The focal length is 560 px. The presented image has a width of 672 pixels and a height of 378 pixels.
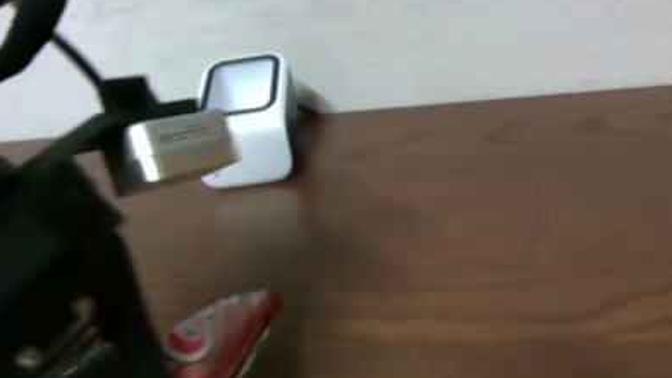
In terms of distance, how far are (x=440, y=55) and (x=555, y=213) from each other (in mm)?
239

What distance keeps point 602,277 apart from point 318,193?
238 mm

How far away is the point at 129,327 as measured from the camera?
8.08 inches

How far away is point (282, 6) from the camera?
22.61 inches

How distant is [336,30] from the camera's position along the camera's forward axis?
1.877 feet

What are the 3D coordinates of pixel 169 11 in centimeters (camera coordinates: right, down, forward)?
(-17.3, -18.7, 60.9)

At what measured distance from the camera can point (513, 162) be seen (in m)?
0.452

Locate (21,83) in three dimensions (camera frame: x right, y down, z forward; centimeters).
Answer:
(-36.7, -12.5, 70.2)

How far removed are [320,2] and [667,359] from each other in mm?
444

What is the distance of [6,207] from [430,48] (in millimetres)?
450

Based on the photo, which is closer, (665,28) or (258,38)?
(665,28)

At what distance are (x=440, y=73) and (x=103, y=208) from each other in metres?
0.437

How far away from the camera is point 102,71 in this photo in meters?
0.667

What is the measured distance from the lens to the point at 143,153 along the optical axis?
0.690 feet

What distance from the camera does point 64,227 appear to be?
0.183 m

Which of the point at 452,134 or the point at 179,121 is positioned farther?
the point at 452,134

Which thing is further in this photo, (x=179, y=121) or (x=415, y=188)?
(x=415, y=188)

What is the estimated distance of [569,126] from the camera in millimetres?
483

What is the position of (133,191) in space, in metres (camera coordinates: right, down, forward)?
(-0.076, 0.001, 0.222)

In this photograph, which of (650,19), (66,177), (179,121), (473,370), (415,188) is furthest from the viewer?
(650,19)

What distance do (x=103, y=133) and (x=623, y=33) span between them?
476mm

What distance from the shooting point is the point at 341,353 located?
32.0cm

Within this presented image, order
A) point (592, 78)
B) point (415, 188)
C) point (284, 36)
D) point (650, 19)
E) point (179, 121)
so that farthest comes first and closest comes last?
point (284, 36), point (592, 78), point (650, 19), point (415, 188), point (179, 121)
